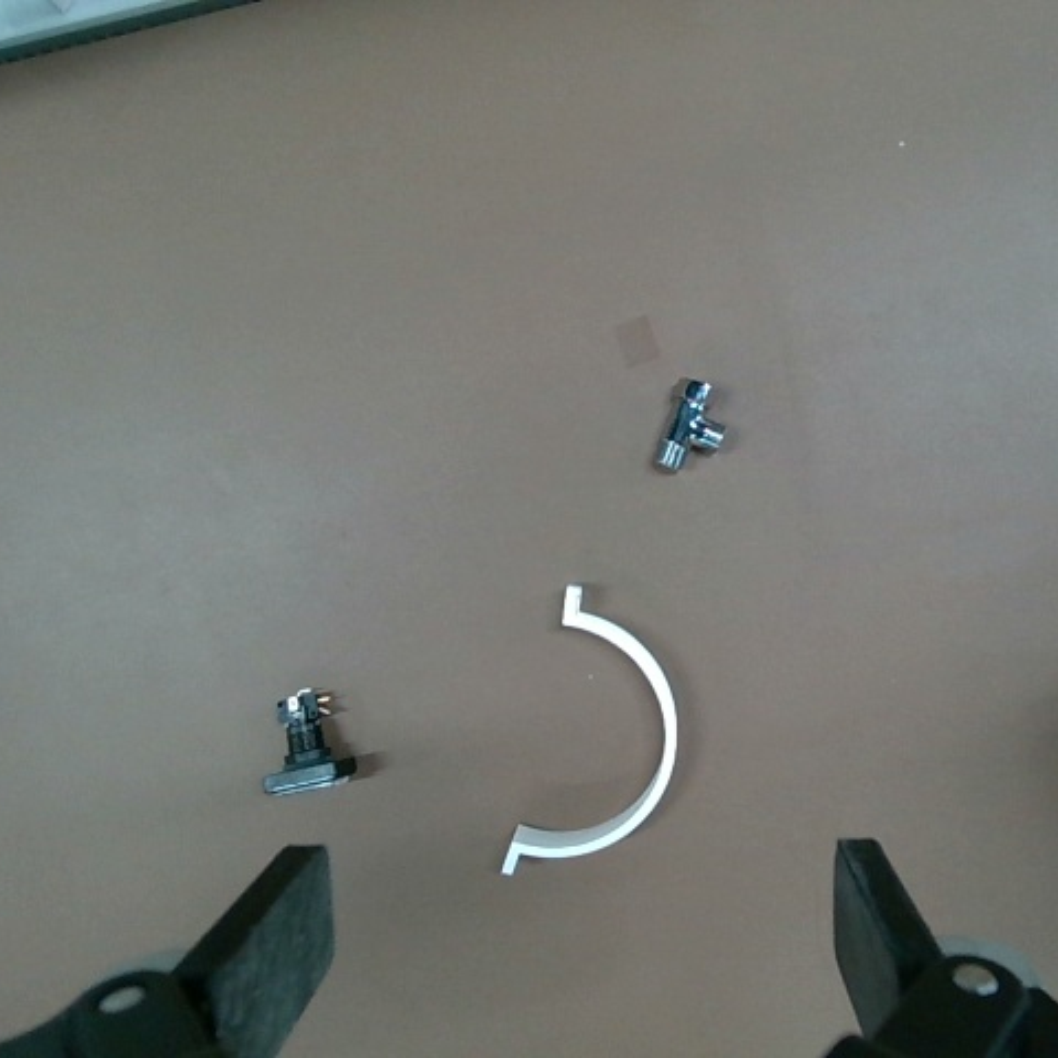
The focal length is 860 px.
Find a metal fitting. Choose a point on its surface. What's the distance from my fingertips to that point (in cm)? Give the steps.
Where the fingertips would meet: pixel (588, 861), depth ≈ 16.4 cm
Metal fitting: pixel (691, 430), depth ≈ 55.1 cm
Forward = object depth - fingertip depth = 55.1 - 16.4 = 38.7 cm
Right of the fingertips ≈ 4.2 cm
Down from the fingertips ≈ -13.2 cm
Straight-line distance = √(forward² + right² + down²) = √(38.7² + 4.2² + (-13.2)²) = 41.1 cm
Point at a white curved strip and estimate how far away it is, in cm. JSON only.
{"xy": [538, 843], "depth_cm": 56.6}
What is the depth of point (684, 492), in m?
0.570
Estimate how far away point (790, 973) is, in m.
0.573
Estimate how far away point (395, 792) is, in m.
0.582
